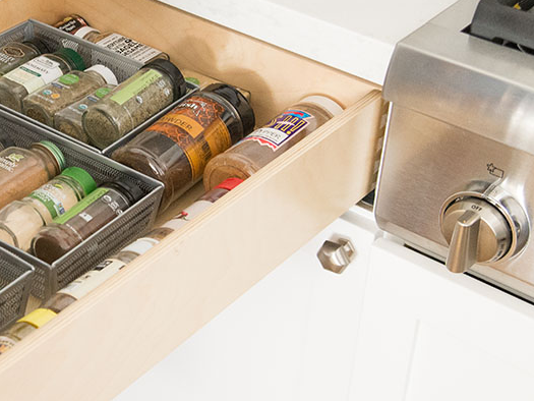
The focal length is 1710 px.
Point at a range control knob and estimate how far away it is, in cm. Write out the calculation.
Position in the image: (482, 226)
Edge pixels: (447, 250), (518, 202)
Apparent span = sqrt((518 - 447)^2 + (250 - 202)^2) = 86 px
Physical span: about 6.4 cm
Distance = focal length * physical span / apparent span = 1710 * 6.4 / 86 = 127.3 cm
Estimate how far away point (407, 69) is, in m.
1.282
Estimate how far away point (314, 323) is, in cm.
145.9
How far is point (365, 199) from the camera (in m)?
1.398
